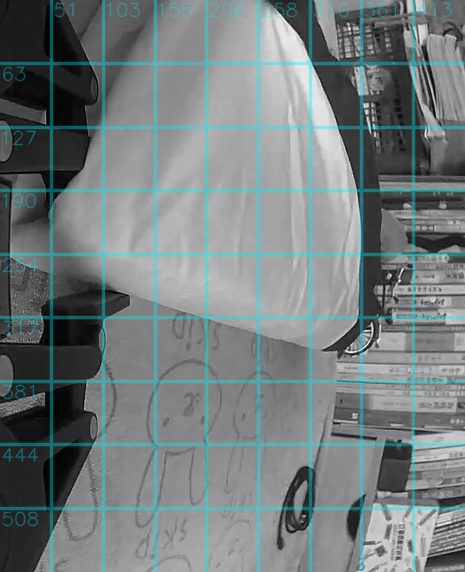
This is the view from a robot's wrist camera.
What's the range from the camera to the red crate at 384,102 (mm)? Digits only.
552
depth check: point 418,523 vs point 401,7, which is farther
point 401,7
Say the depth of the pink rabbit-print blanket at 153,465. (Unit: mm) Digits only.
202
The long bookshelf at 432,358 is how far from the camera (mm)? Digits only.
513
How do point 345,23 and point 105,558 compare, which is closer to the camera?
point 105,558
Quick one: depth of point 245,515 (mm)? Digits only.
310
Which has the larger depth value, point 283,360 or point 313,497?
point 313,497
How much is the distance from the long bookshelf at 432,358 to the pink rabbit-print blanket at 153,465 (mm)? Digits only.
450
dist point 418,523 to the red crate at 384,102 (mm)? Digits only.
617
